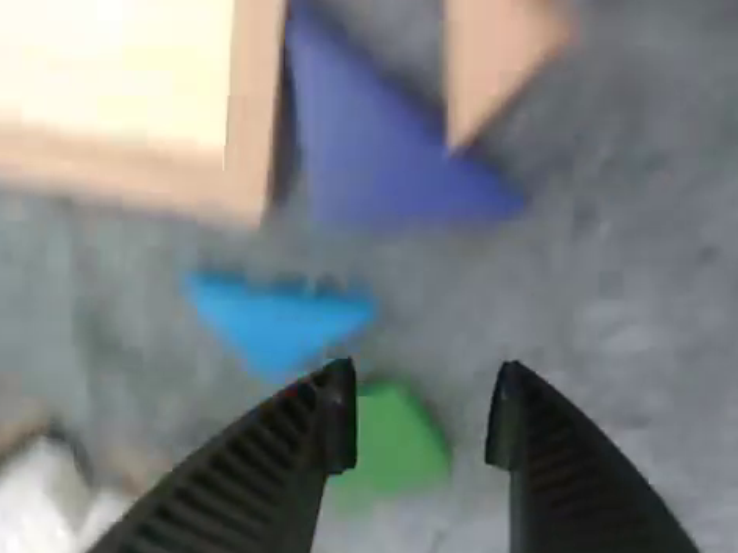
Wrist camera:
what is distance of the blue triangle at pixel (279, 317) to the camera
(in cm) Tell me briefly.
Approximately 17.8 cm.
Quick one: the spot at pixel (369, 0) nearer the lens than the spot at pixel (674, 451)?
Yes
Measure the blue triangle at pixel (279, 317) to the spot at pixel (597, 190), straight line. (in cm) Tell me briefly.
About 8.2 cm, straight-line.
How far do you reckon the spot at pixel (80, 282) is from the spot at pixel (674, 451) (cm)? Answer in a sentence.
The distance is about 16.6 cm.
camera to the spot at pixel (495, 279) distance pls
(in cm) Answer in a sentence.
It's 17.5 cm away.
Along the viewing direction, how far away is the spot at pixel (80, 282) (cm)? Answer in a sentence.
It's about 18.9 cm away.
